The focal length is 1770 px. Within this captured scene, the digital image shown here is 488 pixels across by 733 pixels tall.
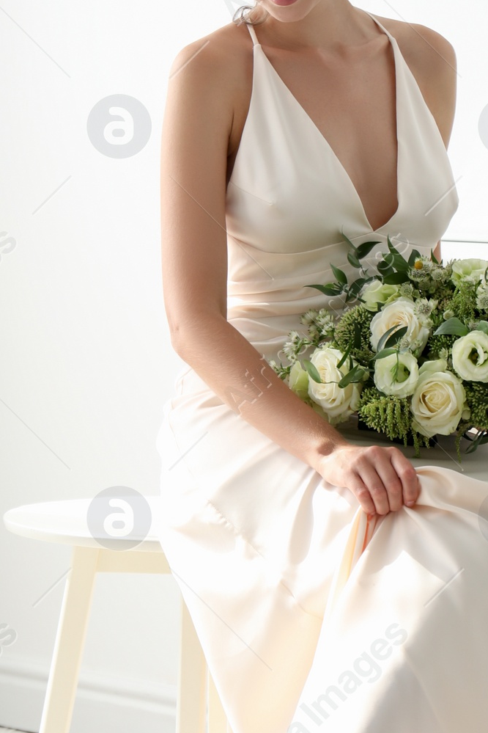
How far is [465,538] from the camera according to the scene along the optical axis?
2225 mm

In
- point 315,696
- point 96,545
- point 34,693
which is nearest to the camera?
point 315,696

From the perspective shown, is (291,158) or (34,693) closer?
(291,158)

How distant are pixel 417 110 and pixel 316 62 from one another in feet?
0.58

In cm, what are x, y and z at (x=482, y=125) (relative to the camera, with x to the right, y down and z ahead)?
(46, -47, 341)

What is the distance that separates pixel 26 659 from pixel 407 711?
2226 millimetres

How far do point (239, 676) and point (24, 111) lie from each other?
2.16 m

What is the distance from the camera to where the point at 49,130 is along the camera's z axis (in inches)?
163

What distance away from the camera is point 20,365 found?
4222mm

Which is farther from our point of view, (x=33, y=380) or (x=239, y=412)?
(x=33, y=380)

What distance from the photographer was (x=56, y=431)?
4159 mm

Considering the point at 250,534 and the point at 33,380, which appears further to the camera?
the point at 33,380

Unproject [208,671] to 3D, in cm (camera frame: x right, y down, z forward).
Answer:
(-5, 44, 255)

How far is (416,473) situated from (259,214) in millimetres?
475

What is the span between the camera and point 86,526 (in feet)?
8.58

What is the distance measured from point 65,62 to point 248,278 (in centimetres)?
166

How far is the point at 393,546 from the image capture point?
2.24 meters

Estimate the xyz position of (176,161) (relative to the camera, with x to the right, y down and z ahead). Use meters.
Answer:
(-0.10, -0.29, 2.52)

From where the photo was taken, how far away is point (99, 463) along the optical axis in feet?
13.3

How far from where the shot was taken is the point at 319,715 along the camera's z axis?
7.15 ft

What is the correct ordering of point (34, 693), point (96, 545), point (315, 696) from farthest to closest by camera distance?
point (34, 693) > point (96, 545) > point (315, 696)

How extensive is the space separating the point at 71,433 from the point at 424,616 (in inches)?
81.5

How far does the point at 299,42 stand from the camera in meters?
2.66
